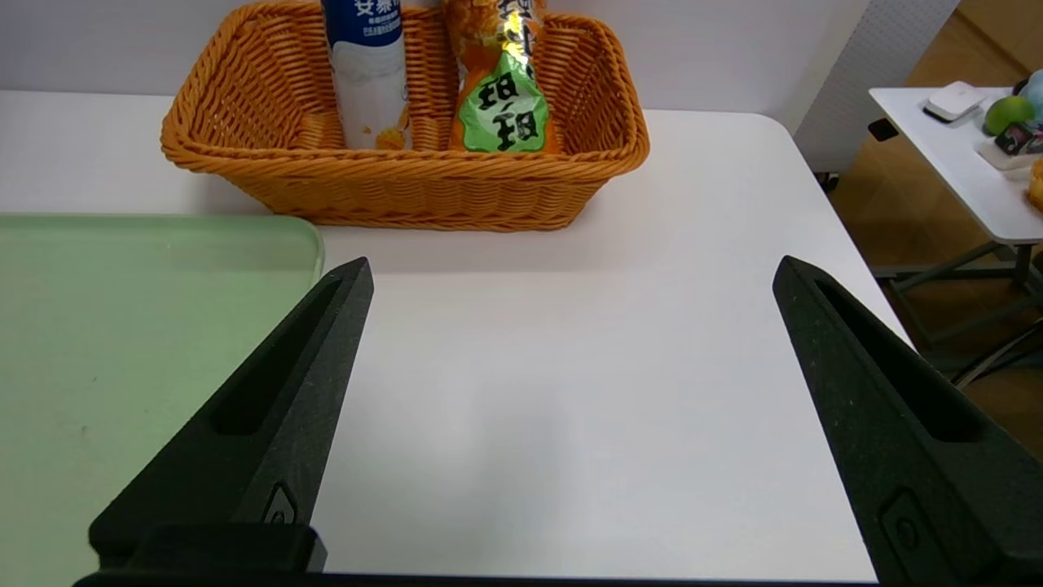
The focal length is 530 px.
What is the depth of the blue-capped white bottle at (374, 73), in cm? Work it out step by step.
True size ≈ 4.6 cm
Endpoints: (333, 77), (405, 71)
Apparent size = √((405 - 333)² + (77 - 71)²) = 72 px
Depth = focal length × true size / apparent size = 530 × 4.6 / 72 = 33.9 cm
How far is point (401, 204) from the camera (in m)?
0.36
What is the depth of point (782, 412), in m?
0.32
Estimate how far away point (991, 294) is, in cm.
142.7
